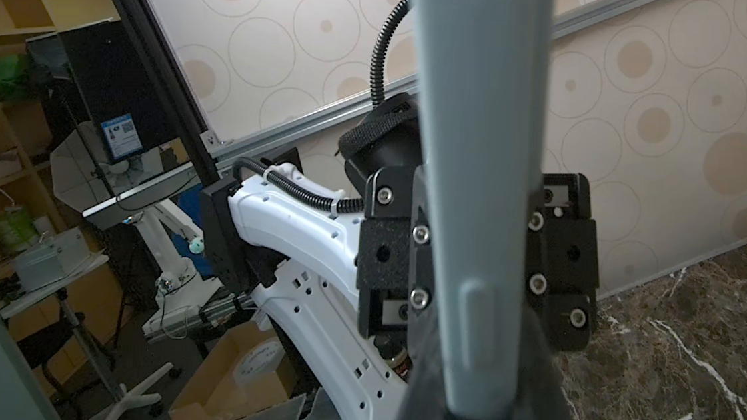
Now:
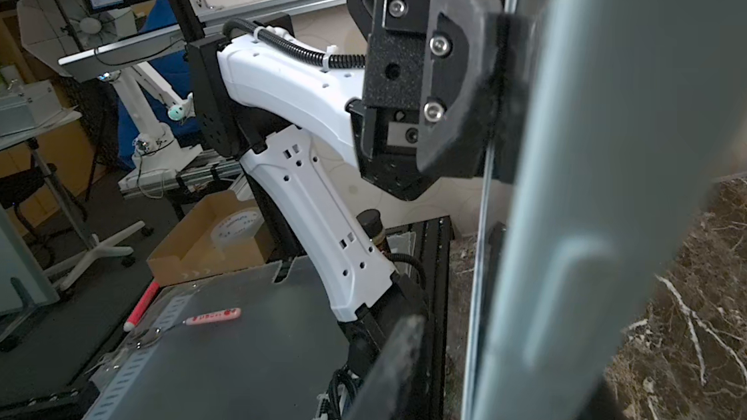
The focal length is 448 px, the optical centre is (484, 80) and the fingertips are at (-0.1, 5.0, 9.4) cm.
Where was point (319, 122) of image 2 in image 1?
[327, 269]
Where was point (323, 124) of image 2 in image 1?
[331, 271]
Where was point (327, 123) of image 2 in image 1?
[335, 272]
